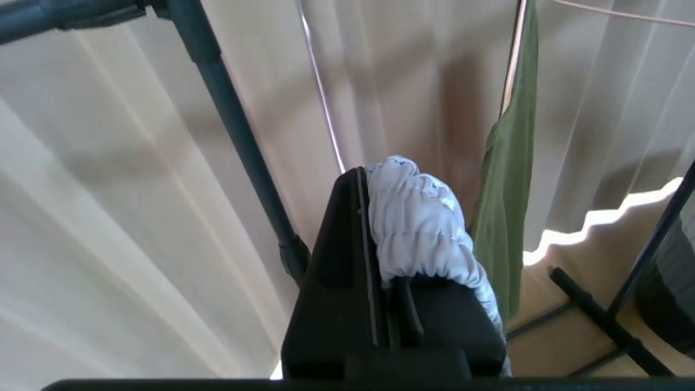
<question>Estimate the camera's range to pixel 658,327. [centimeters] Tell me briefly.</question>
<answer>I'd say 93.9 cm.</answer>
<question>Estimate the camera's range to pixel 661,335. [centimeters] Tell me briefly.</question>
<answer>I'd say 93.7 cm.</answer>
<question>Estimate the camera's range to pixel 634,353. [centimeters] Tell me briefly.</question>
<answer>I'd say 92.1 cm.</answer>
<question>Estimate the camera's range to pixel 578,326. [centimeters] Tell me briefly.</question>
<answer>I'd say 98.7 cm.</answer>
<question>Estimate the camera's range to pixel 633,336. [centimeters] Tell me briefly.</question>
<answer>I'd say 95.3 cm.</answer>
